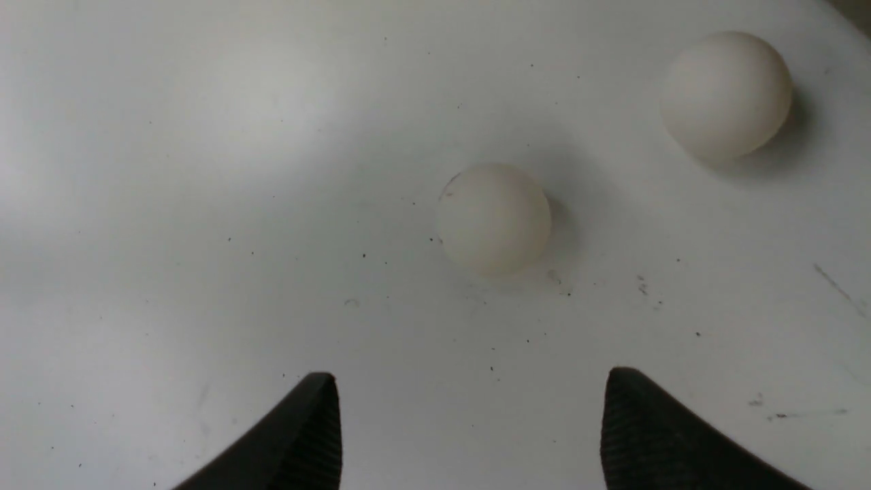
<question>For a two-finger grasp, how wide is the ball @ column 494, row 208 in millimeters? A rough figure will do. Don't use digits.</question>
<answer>Forty-two millimetres</answer>
